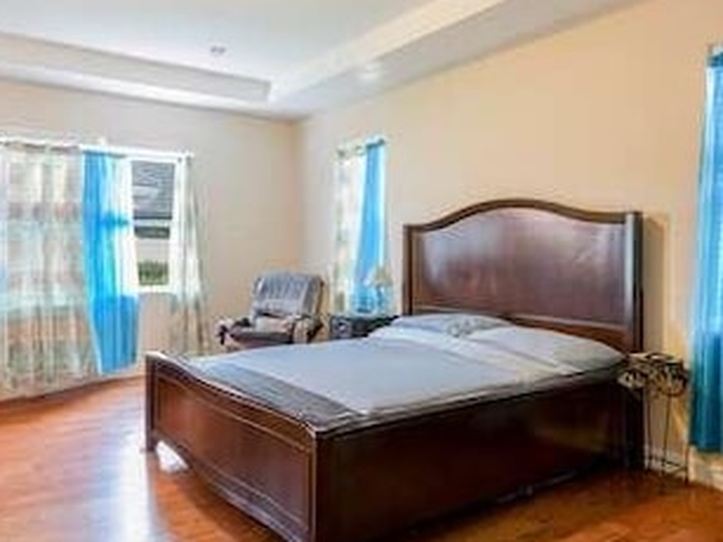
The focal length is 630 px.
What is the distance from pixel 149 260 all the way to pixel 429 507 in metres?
3.89

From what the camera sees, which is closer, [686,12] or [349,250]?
[686,12]

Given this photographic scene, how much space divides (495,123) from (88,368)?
11.8ft

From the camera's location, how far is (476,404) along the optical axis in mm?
2592

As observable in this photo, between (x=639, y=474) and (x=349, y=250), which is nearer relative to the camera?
(x=639, y=474)

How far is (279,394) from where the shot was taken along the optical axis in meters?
2.54

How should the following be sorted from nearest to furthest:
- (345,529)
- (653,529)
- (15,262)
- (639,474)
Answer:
(345,529) < (653,529) < (639,474) < (15,262)

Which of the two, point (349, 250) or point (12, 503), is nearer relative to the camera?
point (12, 503)

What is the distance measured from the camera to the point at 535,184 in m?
3.87

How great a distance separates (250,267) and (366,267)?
1.35m

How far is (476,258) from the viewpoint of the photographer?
162 inches

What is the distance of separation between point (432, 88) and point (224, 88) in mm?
1776

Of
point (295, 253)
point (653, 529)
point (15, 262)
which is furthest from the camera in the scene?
point (295, 253)

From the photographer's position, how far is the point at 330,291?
5689 millimetres

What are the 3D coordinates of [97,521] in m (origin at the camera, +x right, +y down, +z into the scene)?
(-1.14, 1.08, 2.74)

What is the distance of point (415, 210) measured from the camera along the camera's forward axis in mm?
4795

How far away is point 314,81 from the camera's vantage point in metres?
4.86

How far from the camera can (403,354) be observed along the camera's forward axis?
3.28 meters

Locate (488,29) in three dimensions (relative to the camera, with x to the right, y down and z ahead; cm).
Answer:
(74, -142, 370)

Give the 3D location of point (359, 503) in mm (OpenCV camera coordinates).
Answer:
(-9, 830, 2267)

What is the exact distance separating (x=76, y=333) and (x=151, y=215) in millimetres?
1211

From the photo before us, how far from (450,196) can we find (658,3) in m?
1.76

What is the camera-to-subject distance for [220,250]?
19.2ft
